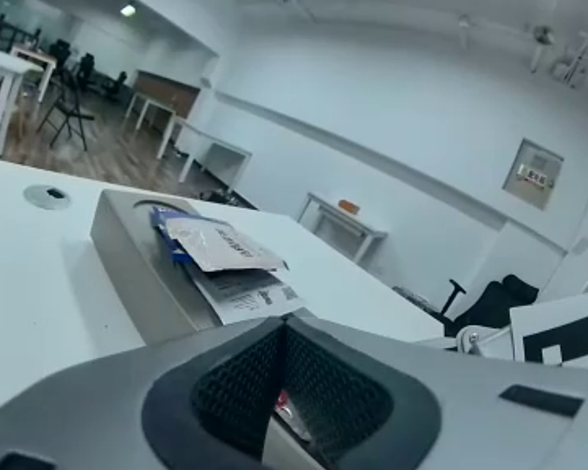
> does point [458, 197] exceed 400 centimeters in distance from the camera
no
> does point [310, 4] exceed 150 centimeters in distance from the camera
yes
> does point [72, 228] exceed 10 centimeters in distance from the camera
yes
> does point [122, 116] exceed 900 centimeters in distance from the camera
no
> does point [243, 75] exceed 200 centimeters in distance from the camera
yes
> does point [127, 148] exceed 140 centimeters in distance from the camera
yes
